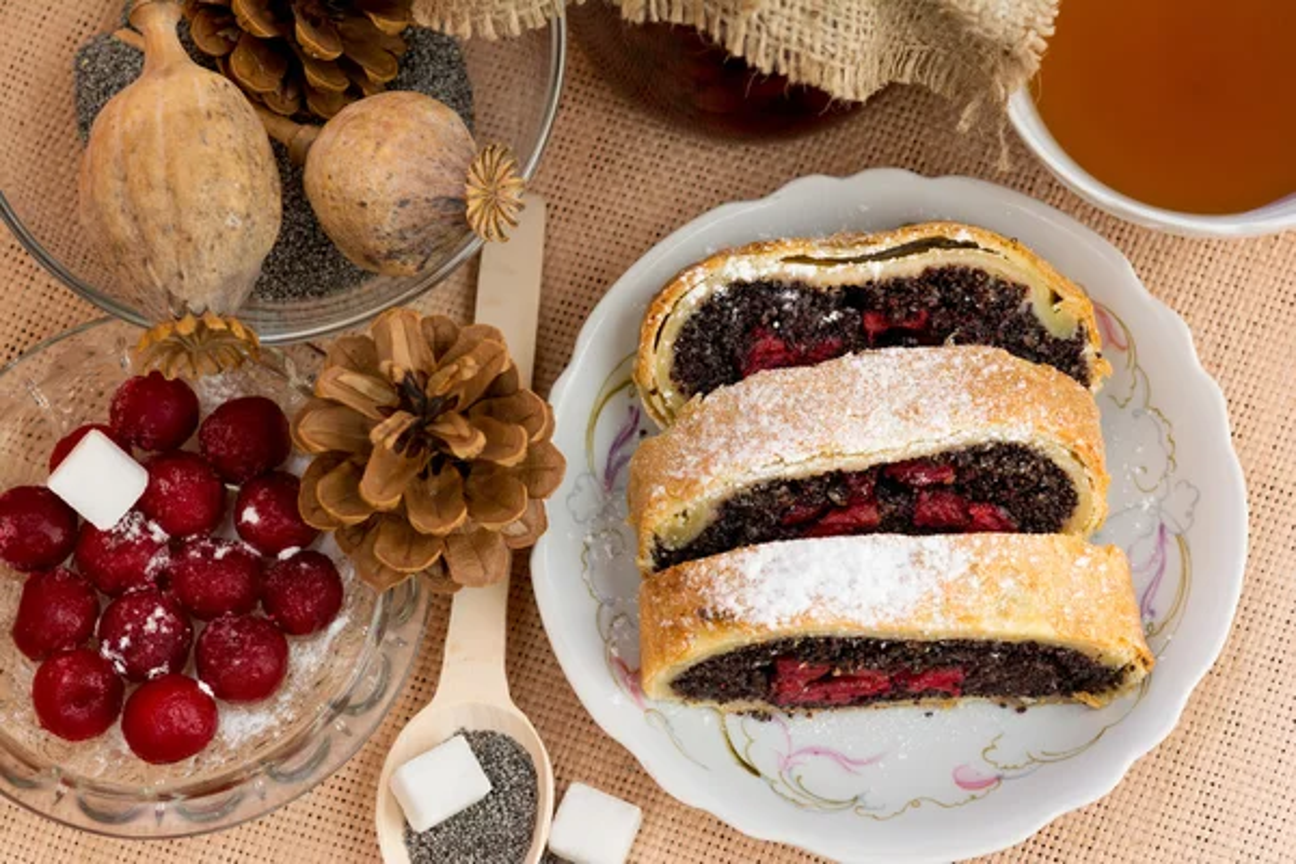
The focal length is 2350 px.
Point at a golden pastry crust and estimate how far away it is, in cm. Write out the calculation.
Pixel: (895, 599)
Endpoints: (640, 608), (1132, 595)
Apparent size = sqrt((1132 - 640)^2 + (608 - 595)^2) = 492 px
Actual size: about 10.8 cm
Distance = focal length * actual size / apparent size = 2350 * 10.8 / 492 = 51.6 cm
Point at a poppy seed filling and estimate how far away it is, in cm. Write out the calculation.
Pixel: (893, 672)
Endpoints: (672, 685), (1122, 668)
Apparent size = sqrt((1122 - 672)^2 + (685 - 668)^2) = 450 px
Actual size: about 10.3 cm
Distance = focal length * actual size / apparent size = 2350 * 10.3 / 450 = 53.8 cm
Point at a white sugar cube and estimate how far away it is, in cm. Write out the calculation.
Pixel: (100, 480)
Endpoints: (68, 456), (132, 506)
Apparent size = sqrt((132 - 68)^2 + (506 - 456)^2) = 81 px
Actual size: about 1.8 cm
Distance = focal length * actual size / apparent size = 2350 * 1.8 / 81 = 52.2 cm
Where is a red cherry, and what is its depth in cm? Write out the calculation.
Pixel: (169, 720)
Endpoints: (124, 735), (214, 705)
Apparent size = sqrt((214 - 124)^2 + (735 - 705)^2) = 95 px
Actual size: about 2.1 cm
Distance = focal length * actual size / apparent size = 2350 * 2.1 / 95 = 51.9 cm
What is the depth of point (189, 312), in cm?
49.1
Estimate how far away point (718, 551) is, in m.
0.535
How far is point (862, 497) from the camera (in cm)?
52.3
